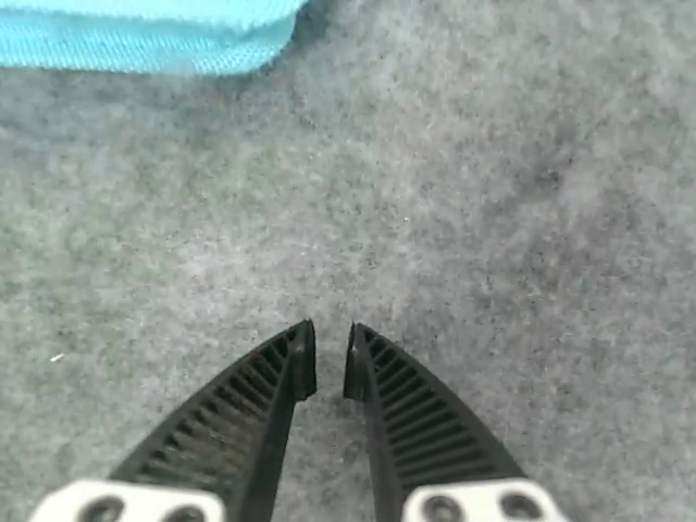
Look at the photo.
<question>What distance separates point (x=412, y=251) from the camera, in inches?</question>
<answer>Roughly 5.6in.</answer>
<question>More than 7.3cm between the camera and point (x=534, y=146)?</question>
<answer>Yes.</answer>
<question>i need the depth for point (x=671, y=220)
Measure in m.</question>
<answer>Roughly 0.153m.</answer>
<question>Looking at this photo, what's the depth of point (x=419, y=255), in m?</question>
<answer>Roughly 0.143m.</answer>
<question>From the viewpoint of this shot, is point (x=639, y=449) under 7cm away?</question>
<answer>No.</answer>
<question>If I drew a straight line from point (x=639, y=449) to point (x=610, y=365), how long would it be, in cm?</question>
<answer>Roughly 2.6cm.</answer>
